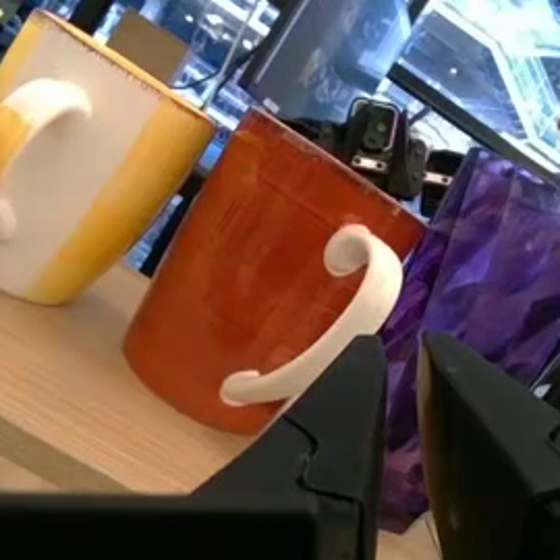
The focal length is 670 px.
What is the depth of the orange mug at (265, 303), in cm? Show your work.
Actual size ≈ 11.9 cm
Edges: (200, 419), (343, 167)
Apparent size = √((343 − 200)² + (419 − 167)²) = 290 px
Depth = focal length × actual size ÷ apparent size = 670 × 11.9 ÷ 290 = 27.5 cm
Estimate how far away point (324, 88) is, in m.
1.280
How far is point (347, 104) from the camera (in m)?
1.480
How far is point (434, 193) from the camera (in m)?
0.623
